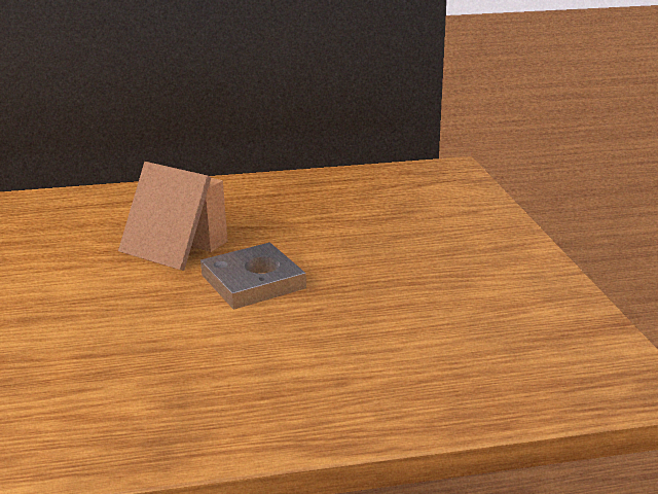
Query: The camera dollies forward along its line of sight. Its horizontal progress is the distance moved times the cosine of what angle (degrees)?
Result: 27
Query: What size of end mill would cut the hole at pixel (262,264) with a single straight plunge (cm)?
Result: 4
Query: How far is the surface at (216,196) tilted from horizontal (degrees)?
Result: 90
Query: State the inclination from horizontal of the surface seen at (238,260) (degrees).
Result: 0
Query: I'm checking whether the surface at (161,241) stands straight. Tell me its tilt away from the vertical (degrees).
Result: 33
